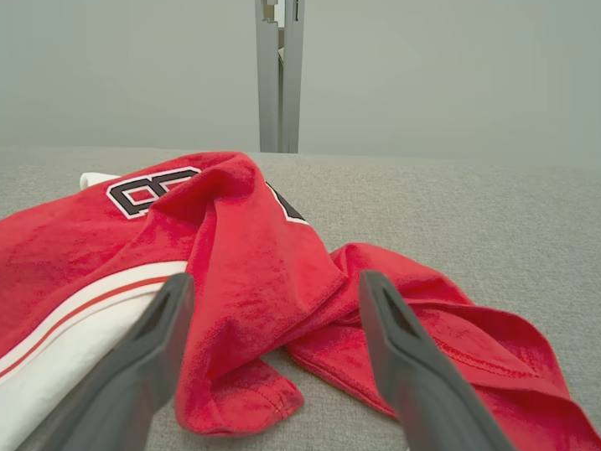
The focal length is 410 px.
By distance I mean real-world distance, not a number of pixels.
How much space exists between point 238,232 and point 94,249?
0.09m

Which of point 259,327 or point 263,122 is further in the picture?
point 263,122

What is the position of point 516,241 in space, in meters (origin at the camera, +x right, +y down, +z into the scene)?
(0.170, 0.014, 0.342)

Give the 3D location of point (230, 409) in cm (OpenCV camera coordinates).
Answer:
(-3.3, 8.7, 18.8)

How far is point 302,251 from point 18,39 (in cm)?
77.2

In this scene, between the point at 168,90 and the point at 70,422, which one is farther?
the point at 168,90

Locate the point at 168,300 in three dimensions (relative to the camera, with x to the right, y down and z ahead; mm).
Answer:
(-30, 17, 93)

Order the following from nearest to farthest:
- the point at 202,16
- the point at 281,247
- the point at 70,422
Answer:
the point at 70,422, the point at 281,247, the point at 202,16

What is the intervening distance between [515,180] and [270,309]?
1.175 ft

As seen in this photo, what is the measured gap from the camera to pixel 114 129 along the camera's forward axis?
786 millimetres

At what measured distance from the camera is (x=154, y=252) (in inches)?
9.00

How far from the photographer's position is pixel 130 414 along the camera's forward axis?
6.6cm

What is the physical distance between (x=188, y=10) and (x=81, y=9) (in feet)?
0.60

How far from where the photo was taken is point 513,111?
732mm

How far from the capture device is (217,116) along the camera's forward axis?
0.77 metres

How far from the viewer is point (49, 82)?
0.74m

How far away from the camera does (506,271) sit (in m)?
0.31

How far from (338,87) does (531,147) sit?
1.155ft

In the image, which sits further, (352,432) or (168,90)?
(168,90)

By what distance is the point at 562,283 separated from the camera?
0.986ft

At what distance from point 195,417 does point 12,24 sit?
2.679 feet

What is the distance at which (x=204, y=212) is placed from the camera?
0.827 ft

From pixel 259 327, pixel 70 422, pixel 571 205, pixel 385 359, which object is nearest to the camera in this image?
pixel 70 422
